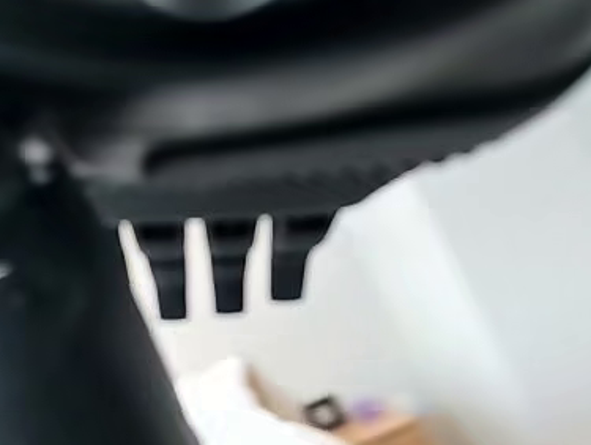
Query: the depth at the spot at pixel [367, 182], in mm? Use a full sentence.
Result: The spot at pixel [367, 182] has a depth from the camera of 79 mm.
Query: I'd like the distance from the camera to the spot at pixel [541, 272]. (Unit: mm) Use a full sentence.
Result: The z-distance from the camera to the spot at pixel [541, 272] is 1756 mm.
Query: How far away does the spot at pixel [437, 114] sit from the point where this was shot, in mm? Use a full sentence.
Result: The estimated depth of the spot at pixel [437, 114] from the camera is 63 mm.
